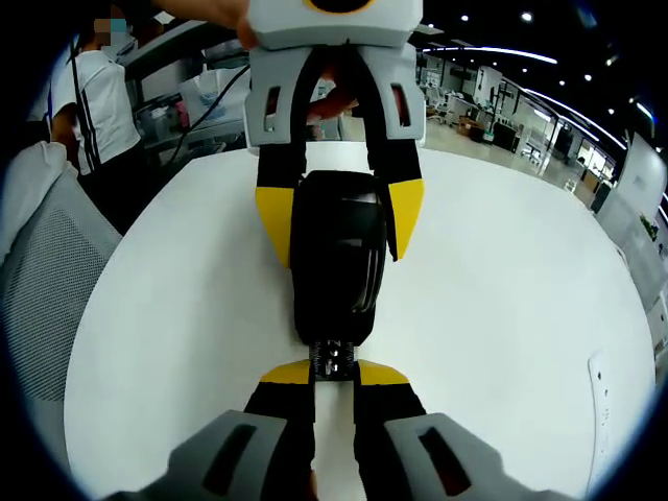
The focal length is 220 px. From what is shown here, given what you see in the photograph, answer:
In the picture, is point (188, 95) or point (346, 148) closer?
point (346, 148)

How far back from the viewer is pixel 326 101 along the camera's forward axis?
114 mm

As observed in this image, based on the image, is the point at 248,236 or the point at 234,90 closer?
the point at 248,236

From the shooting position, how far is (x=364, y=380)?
85 mm

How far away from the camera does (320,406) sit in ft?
0.352

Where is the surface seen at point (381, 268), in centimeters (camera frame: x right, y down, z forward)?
(2.0, 0.5, 10.0)

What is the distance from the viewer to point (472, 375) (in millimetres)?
116

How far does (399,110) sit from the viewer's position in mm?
97

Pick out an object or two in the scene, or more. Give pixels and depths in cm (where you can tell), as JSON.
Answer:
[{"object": "black tape measure", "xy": [336, 256], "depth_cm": 9.5}, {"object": "small metal hook", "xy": [332, 358], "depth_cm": 11.0}, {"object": "grey mesh chair", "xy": [47, 303]}]

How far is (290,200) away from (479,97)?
219.05 inches

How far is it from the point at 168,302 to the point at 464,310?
24.6cm

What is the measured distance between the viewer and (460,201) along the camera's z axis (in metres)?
0.256

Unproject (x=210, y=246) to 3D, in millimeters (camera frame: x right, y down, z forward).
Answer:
(-125, -10, 191)

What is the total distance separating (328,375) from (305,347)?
3.1cm

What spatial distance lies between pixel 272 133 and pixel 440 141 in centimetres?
361.9

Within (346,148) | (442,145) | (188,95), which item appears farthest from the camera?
(442,145)

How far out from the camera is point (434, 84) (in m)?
3.719

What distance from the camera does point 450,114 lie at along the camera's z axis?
11.592 ft
